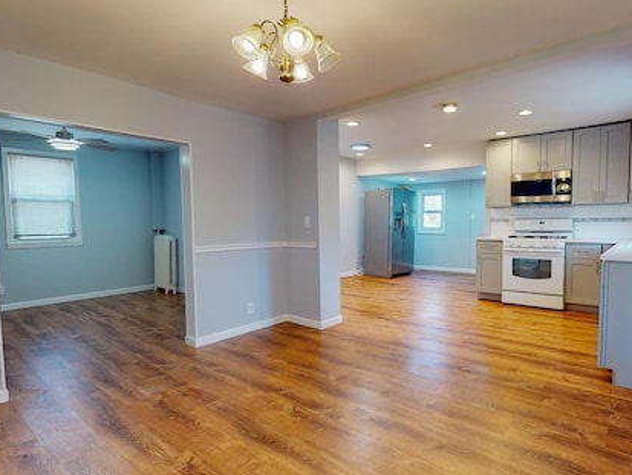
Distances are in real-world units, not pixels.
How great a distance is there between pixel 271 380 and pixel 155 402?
76cm

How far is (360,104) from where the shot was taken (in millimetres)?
3630

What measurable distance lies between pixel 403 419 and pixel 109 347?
114 inches

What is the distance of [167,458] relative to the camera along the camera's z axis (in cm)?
200

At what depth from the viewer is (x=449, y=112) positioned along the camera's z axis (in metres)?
4.01

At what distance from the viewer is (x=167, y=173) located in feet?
21.9

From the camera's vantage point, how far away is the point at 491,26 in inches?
86.8

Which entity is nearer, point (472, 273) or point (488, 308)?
point (488, 308)

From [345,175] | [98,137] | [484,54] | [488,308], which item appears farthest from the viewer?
[345,175]

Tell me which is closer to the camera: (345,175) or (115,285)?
(115,285)

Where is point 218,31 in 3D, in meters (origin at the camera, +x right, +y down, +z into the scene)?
(-0.56, -1.21, 2.37)

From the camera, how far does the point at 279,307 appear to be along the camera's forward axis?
176 inches

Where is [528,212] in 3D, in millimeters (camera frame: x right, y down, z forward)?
(3136, -367, 5447)

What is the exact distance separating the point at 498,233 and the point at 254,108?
4.03 m

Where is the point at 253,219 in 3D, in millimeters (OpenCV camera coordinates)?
(-640, -183, 4214)

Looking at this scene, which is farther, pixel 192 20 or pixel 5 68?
pixel 5 68

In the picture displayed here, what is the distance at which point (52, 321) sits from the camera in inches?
191

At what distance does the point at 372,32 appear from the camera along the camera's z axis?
233 cm

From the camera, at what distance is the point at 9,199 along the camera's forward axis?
17.9 ft

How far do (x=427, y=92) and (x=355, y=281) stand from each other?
4.58 metres

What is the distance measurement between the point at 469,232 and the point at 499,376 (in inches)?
220

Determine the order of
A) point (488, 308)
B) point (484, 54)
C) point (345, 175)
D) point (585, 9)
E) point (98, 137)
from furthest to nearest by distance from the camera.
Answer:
point (345, 175)
point (98, 137)
point (488, 308)
point (484, 54)
point (585, 9)

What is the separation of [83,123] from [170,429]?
229 cm
